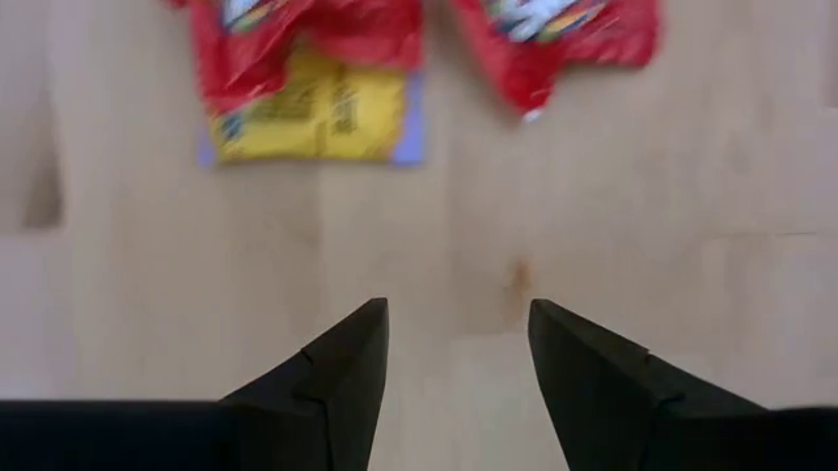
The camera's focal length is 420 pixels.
Query: A scanner reads this picture one horizontal line at a time, beginning with the top line. Which of the yellow packet at pixel (308, 118) or the red packet at pixel (557, 32) does it reach first?
Result: the red packet
Query: Suppose the image is a map with north at the top. Is the red packet at pixel (557, 32) north of the yellow packet at pixel (308, 118)?
Result: yes
Query: To extend this photo's scene beyond the gripper, continuing away from the yellow packet at pixel (308, 118), should I add canvas on the left or right edge?
Result: right
Query: With x counting up from the image's left edge, would assigning the yellow packet at pixel (308, 118)'s x to the red packet at pixel (557, 32) by mistake give an x that is too small or too large?
Result: too small
